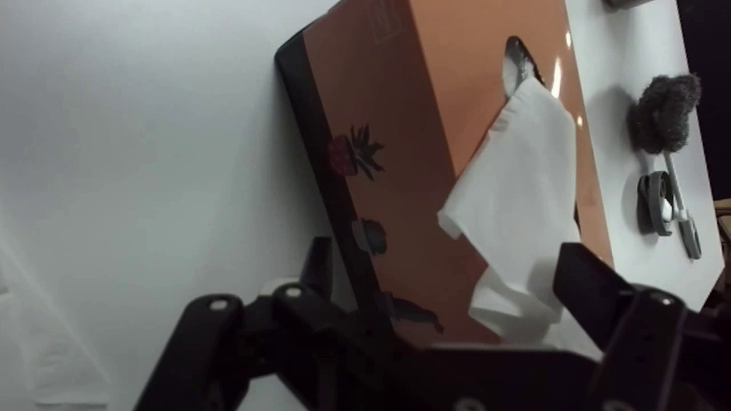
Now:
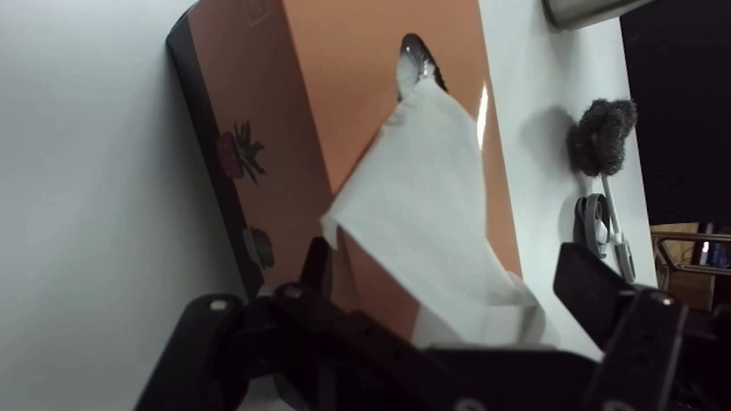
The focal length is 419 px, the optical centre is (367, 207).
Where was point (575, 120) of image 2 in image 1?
[635, 98]
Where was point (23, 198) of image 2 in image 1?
[176, 203]
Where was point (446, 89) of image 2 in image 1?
[544, 84]
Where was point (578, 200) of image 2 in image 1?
[640, 179]
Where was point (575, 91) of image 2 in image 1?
[633, 69]
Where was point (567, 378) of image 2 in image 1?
on the gripper
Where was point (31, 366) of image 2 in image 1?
hidden
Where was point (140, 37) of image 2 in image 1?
[255, 56]
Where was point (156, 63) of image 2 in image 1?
[267, 79]
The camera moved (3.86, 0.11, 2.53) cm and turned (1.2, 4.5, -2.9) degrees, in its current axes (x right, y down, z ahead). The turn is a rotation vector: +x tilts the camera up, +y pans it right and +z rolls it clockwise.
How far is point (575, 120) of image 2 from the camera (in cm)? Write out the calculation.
In image 1: (635, 98)
Lens distortion: small
Without the rotation = (635, 98) rotated by (-1.2, -4.5, 2.9) degrees = (594, 124)
Disparity in x = 594 - 575 = 19 px
Pixels from centre = 594 - 367 = 227 px
Depth = (focal length × move right - pixels from centre × move ahead) / disparity = (419 × 3.86 - 227 × 2.53) / 19 = (1617.34 - 574.31) / 19 = 1043.03 / 19 = 54.9 cm
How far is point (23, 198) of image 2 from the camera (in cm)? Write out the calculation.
In image 1: (176, 203)
Lens distortion: small
Without the rotation = (176, 203) rotated by (-1.2, -4.5, 2.9) degrees = (135, 201)
Disparity in x = 135 - 23 = 112 px
Pixels from centre = 135 - 367 = -232 px
Depth = (focal length × move right - pixels from centre × move ahead) / disparity = (419 × 3.86 - (-232) × 2.53) / 112 = (1617.34 - (-586.96)) / 112 = 2204.3 / 112 = 19.7 cm
